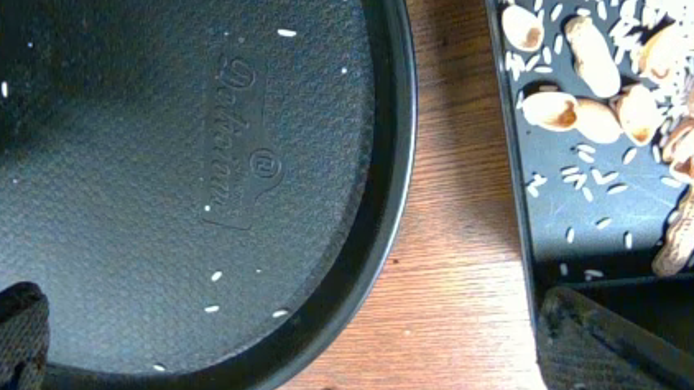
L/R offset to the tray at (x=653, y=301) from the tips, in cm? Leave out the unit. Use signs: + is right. 14.7
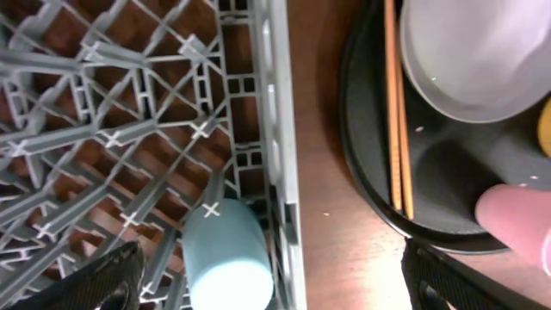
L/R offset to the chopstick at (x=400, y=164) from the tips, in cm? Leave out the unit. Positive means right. 13.2
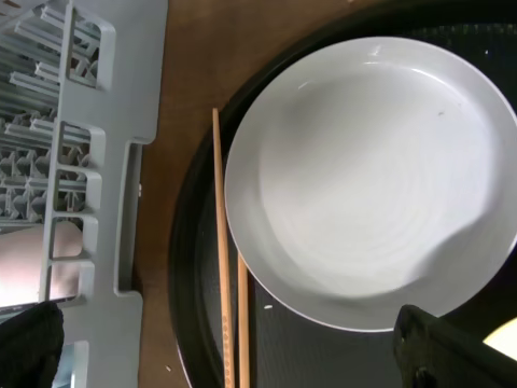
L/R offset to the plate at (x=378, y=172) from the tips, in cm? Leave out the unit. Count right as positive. 10.0
